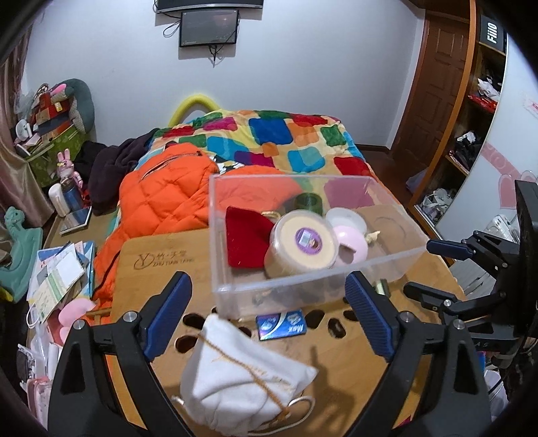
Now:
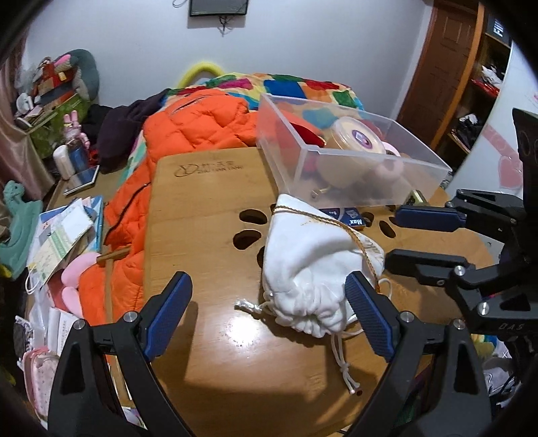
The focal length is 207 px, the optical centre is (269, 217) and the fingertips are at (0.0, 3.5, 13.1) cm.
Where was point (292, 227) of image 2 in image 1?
[204, 361]
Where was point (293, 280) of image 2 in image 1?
[200, 402]
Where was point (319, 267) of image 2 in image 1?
[229, 393]
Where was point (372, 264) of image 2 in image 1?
[278, 396]
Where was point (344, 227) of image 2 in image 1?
[249, 368]
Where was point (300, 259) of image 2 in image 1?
[204, 391]
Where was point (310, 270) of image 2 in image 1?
[219, 394]
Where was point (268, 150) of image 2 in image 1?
[214, 246]
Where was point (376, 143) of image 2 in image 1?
[328, 240]
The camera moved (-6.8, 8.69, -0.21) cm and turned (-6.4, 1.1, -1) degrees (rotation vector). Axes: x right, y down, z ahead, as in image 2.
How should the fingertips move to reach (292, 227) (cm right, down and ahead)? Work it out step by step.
Match in image 1: (204, 361)
Lens distortion: too large to triangulate
Estimated depth: about 13.2 cm
Right of the camera = (x - centre x) * depth / focal length = (292 - 269) * 13.2 / 207 = 1.5 cm
Down from the camera = (y - centre y) * depth / focal length = (227 - 217) * 13.2 / 207 = 0.6 cm
Offset = (right, down, depth) - fingertips = (1.5, 0.6, 13.2) - (0.0, 3.5, 13.1) = (1.5, -2.9, 0.1) cm
Between the fingers? no
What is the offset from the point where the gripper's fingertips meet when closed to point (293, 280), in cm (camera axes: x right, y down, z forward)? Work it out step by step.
Match in image 1: (200, 402)
Lens distortion: too large to triangulate
Estimated depth: about 11.2 cm
Right of the camera: about 1.4 cm
Down from the camera: about 3.6 cm
Offset = (right, down, depth) - fingertips = (1.4, 3.6, 11.2) - (0.0, 3.5, 13.1) = (1.4, 0.1, -1.9) cm
Between the fingers? yes
